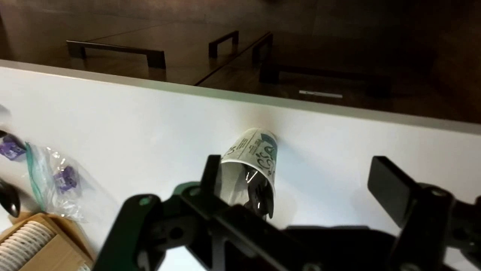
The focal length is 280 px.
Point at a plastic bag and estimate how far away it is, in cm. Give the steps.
Position in the image: (70, 197)
Endpoints: (26, 150), (93, 221)
Span in pixels = √((93 - 26)² + (221 - 150)²) = 98 px
Real span ≈ 21.3 cm
Depth = focal length · real span / span in pixels = 280 · 21.3 / 98 = 60.9 cm
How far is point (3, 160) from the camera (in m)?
0.642
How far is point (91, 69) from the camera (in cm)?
51.7
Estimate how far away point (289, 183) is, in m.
0.453
